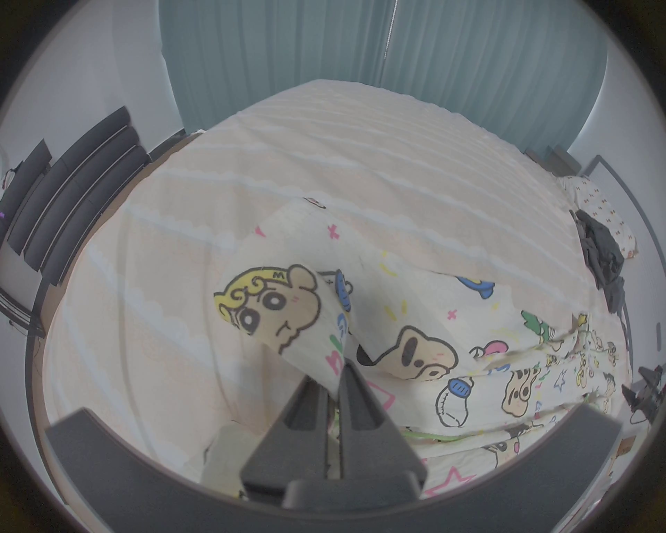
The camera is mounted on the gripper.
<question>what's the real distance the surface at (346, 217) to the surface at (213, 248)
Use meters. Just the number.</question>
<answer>0.116</answer>
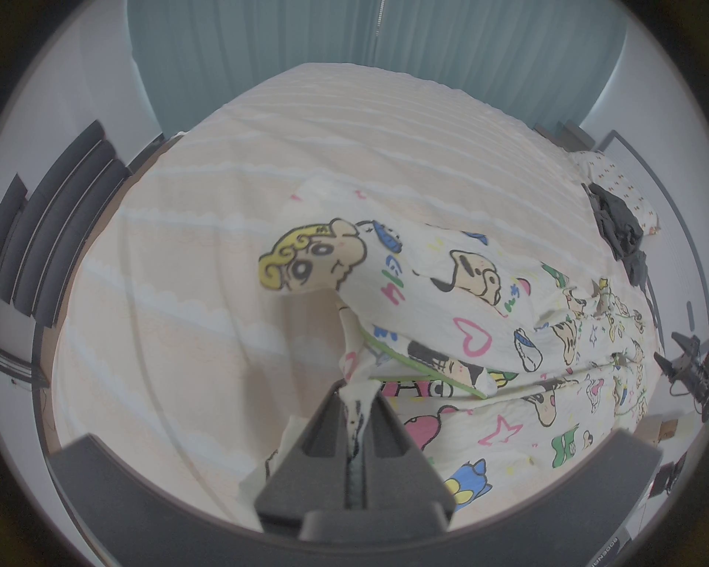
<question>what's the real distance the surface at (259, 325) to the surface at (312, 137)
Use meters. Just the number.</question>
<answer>0.235</answer>
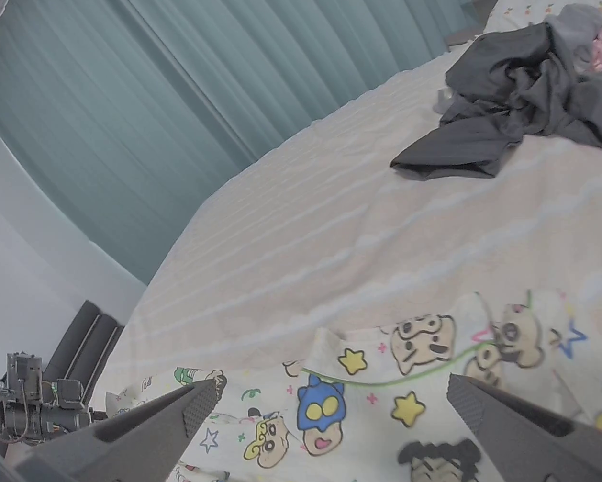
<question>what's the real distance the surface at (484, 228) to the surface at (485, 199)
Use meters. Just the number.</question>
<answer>0.041</answer>
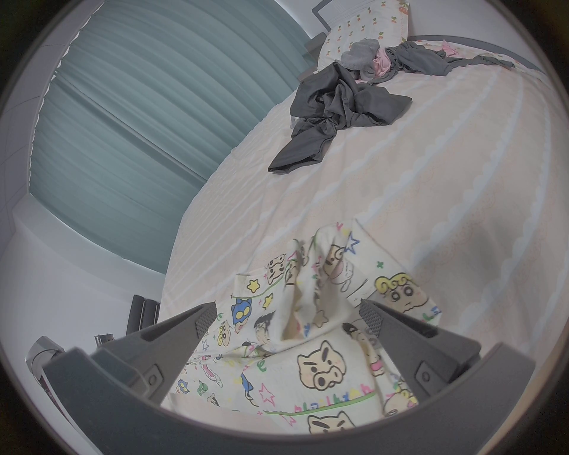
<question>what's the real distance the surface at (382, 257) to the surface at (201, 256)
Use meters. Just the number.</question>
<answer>0.510</answer>
